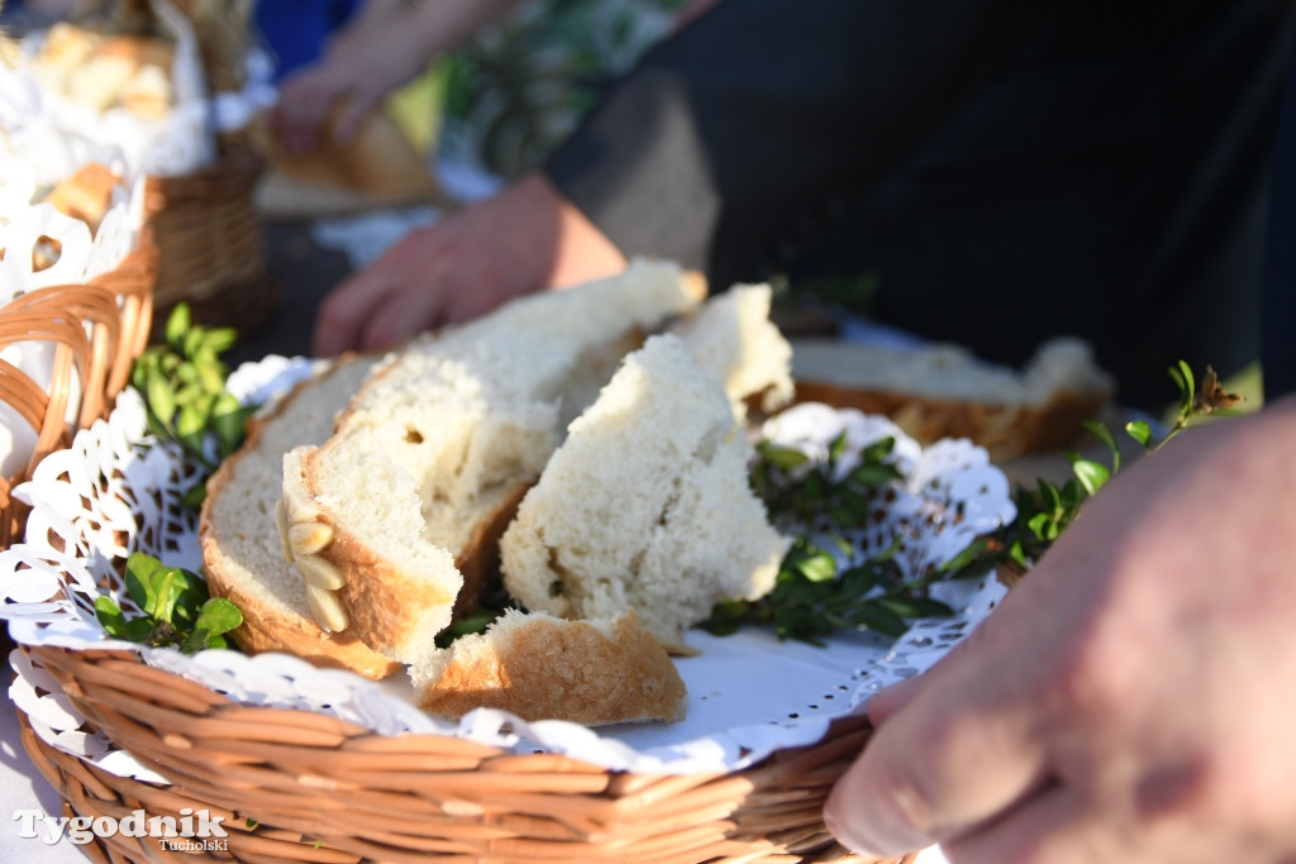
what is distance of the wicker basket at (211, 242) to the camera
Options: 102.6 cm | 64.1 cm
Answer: 64.1 cm
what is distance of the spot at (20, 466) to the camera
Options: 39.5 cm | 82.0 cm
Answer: 39.5 cm
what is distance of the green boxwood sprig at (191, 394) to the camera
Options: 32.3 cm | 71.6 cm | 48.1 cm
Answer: 48.1 cm
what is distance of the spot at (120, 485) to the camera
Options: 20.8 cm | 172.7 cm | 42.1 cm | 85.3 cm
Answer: 42.1 cm
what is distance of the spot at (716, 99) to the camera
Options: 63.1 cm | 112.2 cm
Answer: 63.1 cm
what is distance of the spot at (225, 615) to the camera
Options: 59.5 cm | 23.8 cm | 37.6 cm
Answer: 37.6 cm
